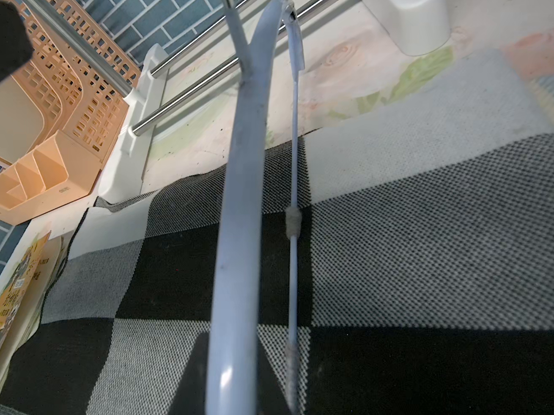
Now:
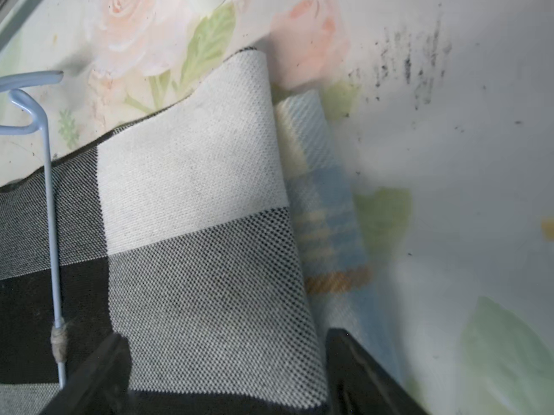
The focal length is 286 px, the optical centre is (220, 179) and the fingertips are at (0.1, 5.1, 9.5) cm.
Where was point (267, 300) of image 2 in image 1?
[549, 212]
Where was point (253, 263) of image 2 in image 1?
[521, 182]
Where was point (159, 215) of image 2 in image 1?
[382, 164]
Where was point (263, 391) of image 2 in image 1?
[553, 315]
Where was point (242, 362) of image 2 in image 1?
[506, 291]
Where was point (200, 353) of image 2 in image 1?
[437, 284]
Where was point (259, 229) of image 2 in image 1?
[528, 150]
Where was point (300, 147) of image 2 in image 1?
out of view
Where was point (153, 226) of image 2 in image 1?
[374, 173]
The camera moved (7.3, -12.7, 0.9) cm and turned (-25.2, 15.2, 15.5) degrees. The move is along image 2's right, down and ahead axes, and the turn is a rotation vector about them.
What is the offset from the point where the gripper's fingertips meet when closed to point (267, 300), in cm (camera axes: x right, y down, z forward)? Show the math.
Match in image 1: (549, 212)
Lens distortion: small
Corrected for the turn = (549, 212) rotated by (25.2, -15.2, -15.5) degrees = (416, 19)
Disparity in y = 19 − 300 = -281 px
Pixels from centre = 19 − 179 = -160 px
Depth = (focal length × move down − pixels from centre × move ahead) / disparity = (286 × (-12.7) − (-160) × 0.9) / (-281) = (-3632.2 − (-144)) / (-281) = -3488.2 / (-281) = 12.4 cm
Right of the camera ≈ 2.0 cm
Down from the camera ≈ 4.9 cm
From the fingertips = (right, down, depth) − fingertips = (2.0, 4.9, 12.4) − (0.1, 5.1, 9.5) = (1.9, -0.2, 2.9) cm
Between the fingers? no
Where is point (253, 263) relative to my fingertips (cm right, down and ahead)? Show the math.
Match in image 1: (521, 182)
Lens distortion: small
Corrected for the turn = (521, 182) rotated by (25.2, -15.2, -15.5) degrees = (398, -7)
Disparity in y = -7 − 263 = -270 px
Pixels from centre = -7 − 179 = -186 px
Depth = (focal length × move down − pixels from centre × move ahead) / disparity = (286 × (-12.7) − (-186) × 0.9) / (-270) = (-3632.2 − (-167.4)) / (-270) = -3464.8 / (-270) = 12.8 cm
Right of the camera ≈ 1.5 cm
Down from the camera ≈ 3.5 cm
From the fingertips = (right, down, depth) − fingertips = (1.5, 3.5, 12.8) − (0.1, 5.1, 9.5) = (1.4, -1.6, 3.3) cm
Between the fingers? no
